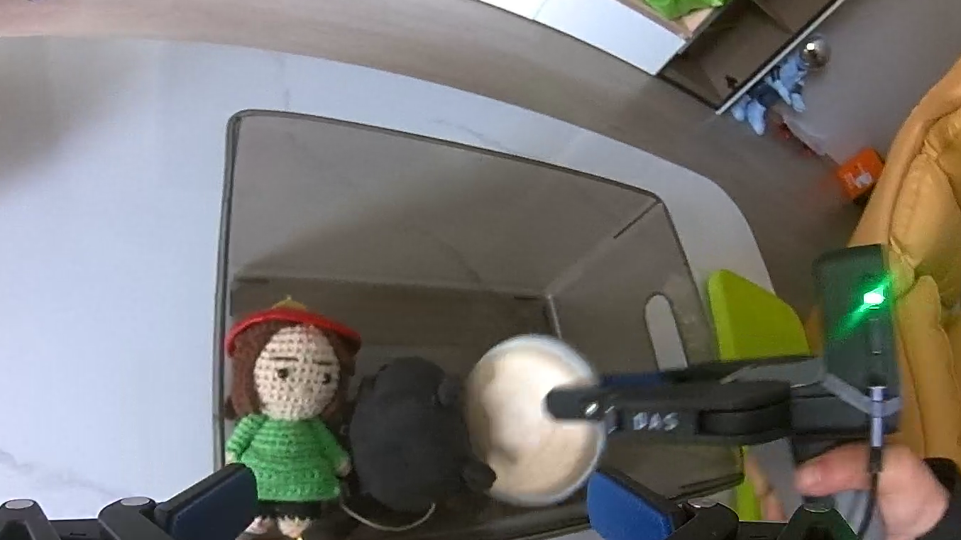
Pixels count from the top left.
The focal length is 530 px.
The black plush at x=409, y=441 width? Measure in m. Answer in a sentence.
To fit around the black plush at x=409, y=441, the fingers should spread 0.067 m.
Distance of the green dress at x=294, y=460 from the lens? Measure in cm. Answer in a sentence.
The z-distance from the camera to the green dress at x=294, y=460 is 27.8 cm.
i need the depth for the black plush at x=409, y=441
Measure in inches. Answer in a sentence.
Seen from the camera, the black plush at x=409, y=441 lies at a depth of 11.4 in.
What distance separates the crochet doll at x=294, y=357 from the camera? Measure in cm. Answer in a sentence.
Seen from the camera, the crochet doll at x=294, y=357 lies at a depth of 27.4 cm.
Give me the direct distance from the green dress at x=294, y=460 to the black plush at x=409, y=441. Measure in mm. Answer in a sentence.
The straight-line distance between the green dress at x=294, y=460 and the black plush at x=409, y=441 is 63 mm.
